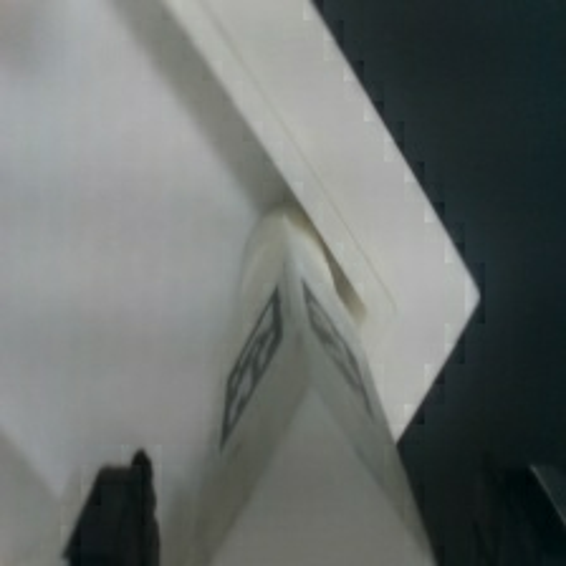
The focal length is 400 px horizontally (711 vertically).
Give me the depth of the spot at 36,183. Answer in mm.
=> From where the picture was taken, the spot at 36,183 is about 146mm away.
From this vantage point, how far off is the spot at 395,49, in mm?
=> The spot at 395,49 appears at a camera distance of 144mm.
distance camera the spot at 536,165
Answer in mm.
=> The estimated depth of the spot at 536,165 from the camera is 153mm.
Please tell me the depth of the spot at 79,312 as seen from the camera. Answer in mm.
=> From the viewpoint of this photo, the spot at 79,312 is 155mm away.
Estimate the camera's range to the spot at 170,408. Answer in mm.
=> Seen from the camera, the spot at 170,408 lies at a depth of 163mm.
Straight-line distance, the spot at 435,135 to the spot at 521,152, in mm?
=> In the real scene, the spot at 435,135 and the spot at 521,152 are separated by 34mm, point to point.
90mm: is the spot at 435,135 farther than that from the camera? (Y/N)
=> Y
